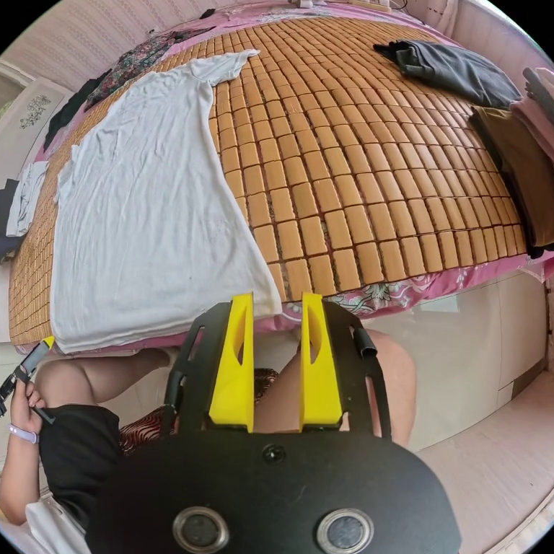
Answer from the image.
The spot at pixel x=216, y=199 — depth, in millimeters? Approximately 205 mm
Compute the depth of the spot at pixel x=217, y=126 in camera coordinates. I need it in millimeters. Approximately 229 mm
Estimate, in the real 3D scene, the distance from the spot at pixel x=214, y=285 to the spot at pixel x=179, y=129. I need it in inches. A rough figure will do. Approximately 10 in
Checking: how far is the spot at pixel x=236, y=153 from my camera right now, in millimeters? Approximately 215 mm
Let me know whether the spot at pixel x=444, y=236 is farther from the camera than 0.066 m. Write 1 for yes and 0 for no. 1
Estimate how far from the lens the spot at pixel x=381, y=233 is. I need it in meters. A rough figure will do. Approximately 0.18 m
